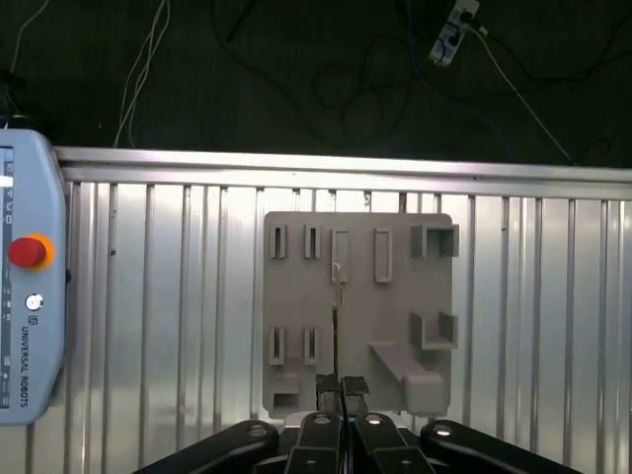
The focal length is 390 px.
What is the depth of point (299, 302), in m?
0.425
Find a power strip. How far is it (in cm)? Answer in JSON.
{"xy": [444, 49], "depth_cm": 127.1}
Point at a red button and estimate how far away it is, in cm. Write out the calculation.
Location: (27, 252)
Edge pixels: (27, 237), (27, 268)
Span in the image = 268 - 237 = 31 px
Physical span ≈ 2.9 cm
Depth = focal length * physical span / span in the image = 390 * 2.9 / 31 = 36.5 cm
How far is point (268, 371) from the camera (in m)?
0.423
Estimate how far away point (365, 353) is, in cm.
42.7
